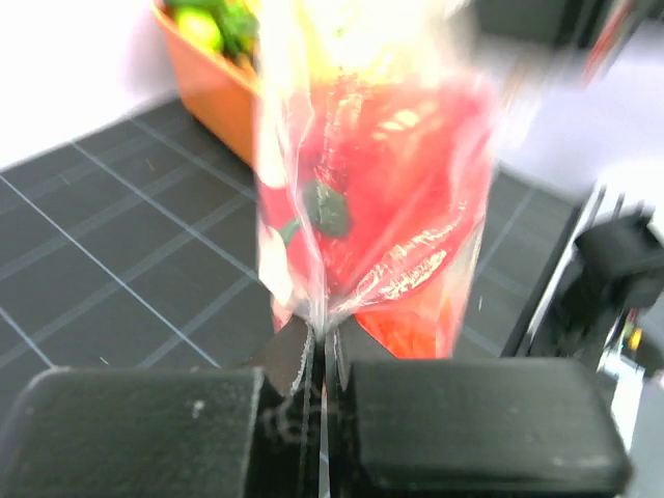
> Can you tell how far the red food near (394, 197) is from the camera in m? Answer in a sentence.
From the viewpoint of this photo, the red food near (394, 197) is 0.140 metres away.
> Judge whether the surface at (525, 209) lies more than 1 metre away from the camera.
Nope
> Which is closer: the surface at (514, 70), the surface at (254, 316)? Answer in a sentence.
Out of the surface at (514, 70) and the surface at (254, 316), closest to the camera is the surface at (514, 70).
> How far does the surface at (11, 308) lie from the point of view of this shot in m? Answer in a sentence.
Along the camera's viewing axis, the surface at (11, 308) is 0.436 metres out.
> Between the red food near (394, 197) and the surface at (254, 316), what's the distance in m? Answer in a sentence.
From the red food near (394, 197) to the surface at (254, 316) it is 0.350 metres.
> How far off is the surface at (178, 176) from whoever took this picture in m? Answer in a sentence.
In camera coordinates, the surface at (178, 176) has a depth of 0.607 metres.
